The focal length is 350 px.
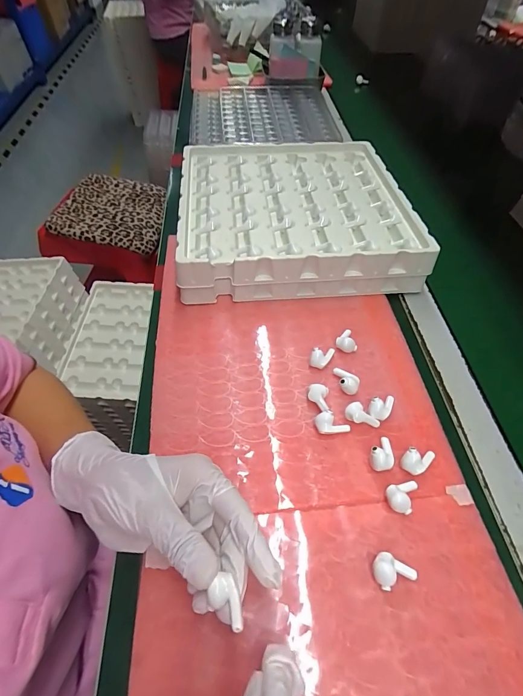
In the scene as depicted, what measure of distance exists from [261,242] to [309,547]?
0.997 ft

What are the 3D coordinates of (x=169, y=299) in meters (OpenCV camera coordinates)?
(-0.108, -0.057, 0.406)

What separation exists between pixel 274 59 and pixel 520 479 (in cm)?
82.5

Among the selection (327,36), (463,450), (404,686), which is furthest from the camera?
(327,36)

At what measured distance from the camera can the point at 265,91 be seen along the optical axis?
27.50 inches

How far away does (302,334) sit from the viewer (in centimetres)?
37.4

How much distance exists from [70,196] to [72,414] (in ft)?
2.994

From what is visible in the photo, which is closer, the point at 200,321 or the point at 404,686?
the point at 404,686

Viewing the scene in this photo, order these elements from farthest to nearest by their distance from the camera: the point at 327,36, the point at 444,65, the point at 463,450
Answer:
the point at 327,36
the point at 444,65
the point at 463,450

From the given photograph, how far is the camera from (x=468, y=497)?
0.911ft

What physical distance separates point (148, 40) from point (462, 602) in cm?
249.0

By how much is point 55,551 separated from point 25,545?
1.08 inches

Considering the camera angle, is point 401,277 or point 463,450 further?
point 401,277

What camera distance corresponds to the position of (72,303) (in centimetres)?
74.0

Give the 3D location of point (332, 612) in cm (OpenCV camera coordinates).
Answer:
(4.8, 17.8, 23.3)

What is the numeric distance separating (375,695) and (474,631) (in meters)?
0.077

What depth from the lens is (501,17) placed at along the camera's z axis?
128.3 centimetres

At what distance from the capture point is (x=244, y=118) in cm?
64.2

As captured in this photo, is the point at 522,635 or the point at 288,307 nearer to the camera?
the point at 522,635

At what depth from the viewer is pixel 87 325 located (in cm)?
72.7

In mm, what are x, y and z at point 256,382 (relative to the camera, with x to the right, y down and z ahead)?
(-5, 33, 338)

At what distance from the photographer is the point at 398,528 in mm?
265

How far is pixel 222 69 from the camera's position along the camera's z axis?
0.853 metres
